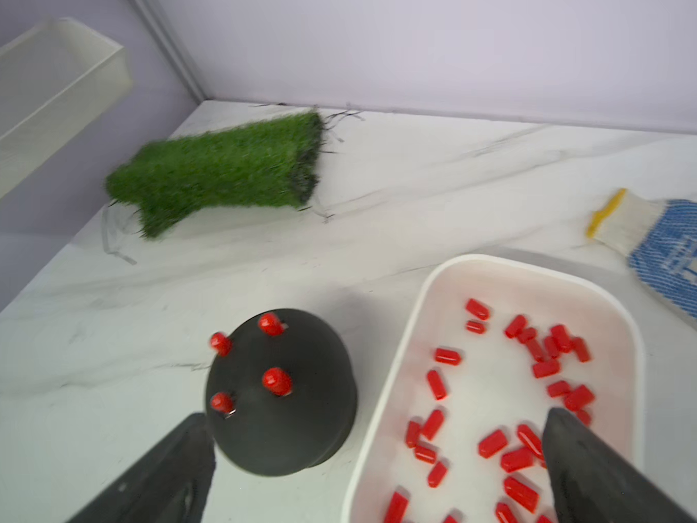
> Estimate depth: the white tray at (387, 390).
Approximately 10.4 in
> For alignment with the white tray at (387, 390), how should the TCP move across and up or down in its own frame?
Right 0.4 in; down 5.1 in
